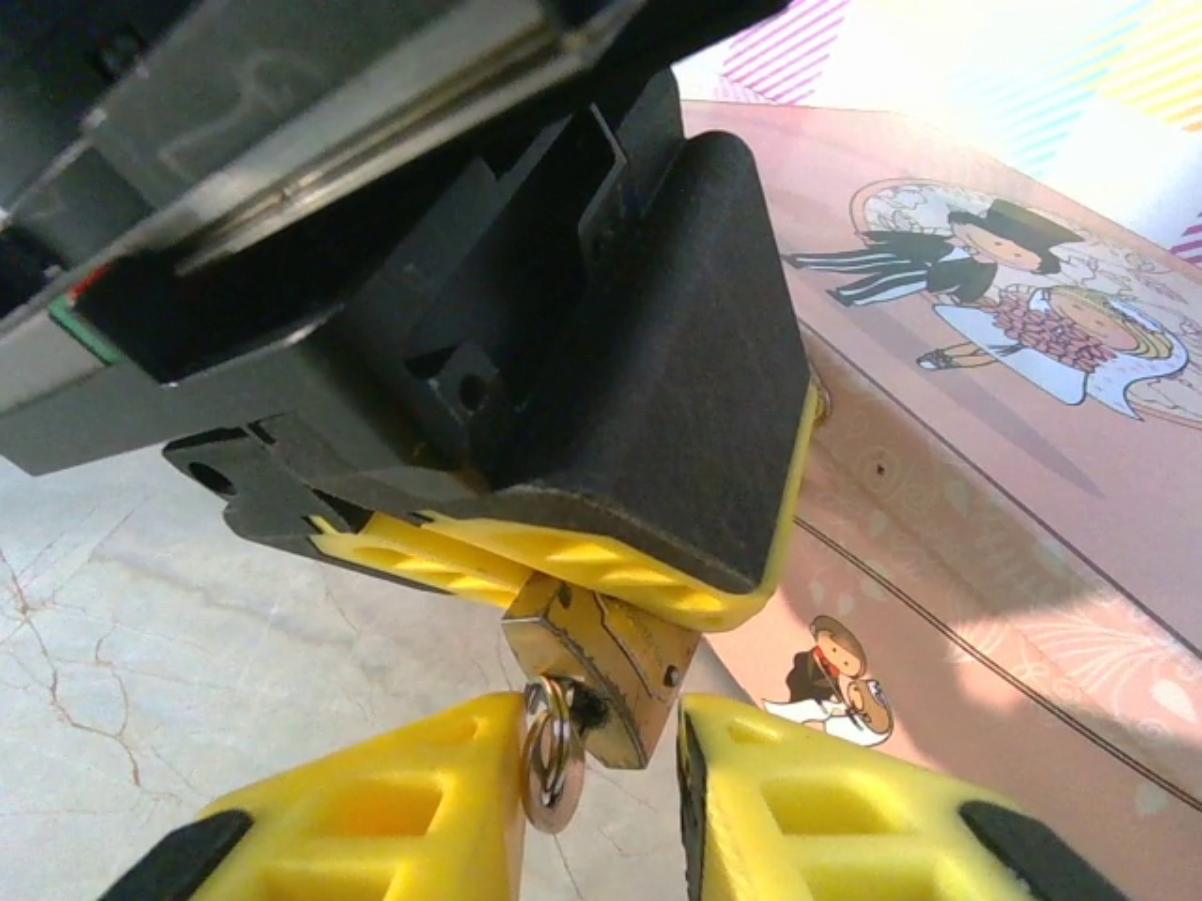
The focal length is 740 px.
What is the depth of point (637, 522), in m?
0.07
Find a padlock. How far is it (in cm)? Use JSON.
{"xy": [601, 657], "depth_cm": 9.6}
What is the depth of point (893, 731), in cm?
14.4
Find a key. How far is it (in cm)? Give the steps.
Position in the image: (551, 748)
Edge pixels: (554, 678), (554, 832)
Apparent size = 832 − 678 = 154 px
Real size ≈ 1.8 cm
Depth = focal length × real size / apparent size = 740 × 1.8 / 154 = 8.6 cm
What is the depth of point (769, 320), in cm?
9.0
